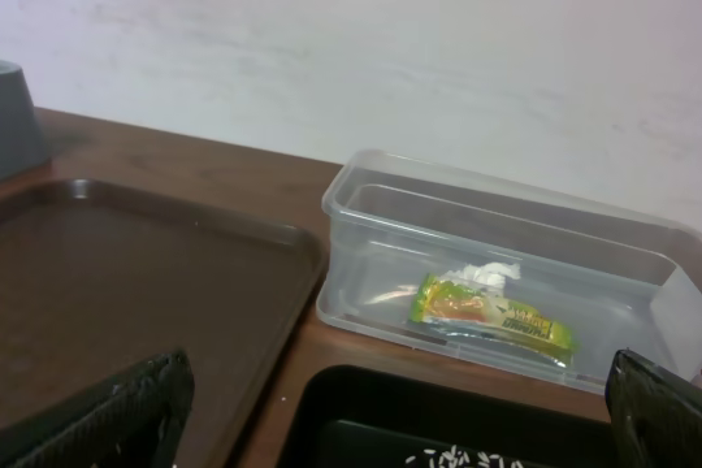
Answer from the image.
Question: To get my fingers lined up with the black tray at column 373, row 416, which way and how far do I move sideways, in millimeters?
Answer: The lateral move that lines the hand up with the black tray at column 373, row 416 is 13 millimeters to the left.

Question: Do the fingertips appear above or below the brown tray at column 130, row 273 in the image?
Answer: In the image, the fingertips are below the brown tray at column 130, row 273.

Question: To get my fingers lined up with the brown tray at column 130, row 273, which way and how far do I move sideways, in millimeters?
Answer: The lateral move that lines the hand up with the brown tray at column 130, row 273 is 216 millimeters to the left.

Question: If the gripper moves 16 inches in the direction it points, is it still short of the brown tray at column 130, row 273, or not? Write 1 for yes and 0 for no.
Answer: 0

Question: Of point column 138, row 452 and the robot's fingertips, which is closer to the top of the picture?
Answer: The robot's fingertips are nearer the top of the picture than point column 138, row 452.

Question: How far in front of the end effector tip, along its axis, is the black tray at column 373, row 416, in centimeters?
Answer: The approach-axis offset between the TCP and the black tray at column 373, row 416 is 12.0 centimeters.

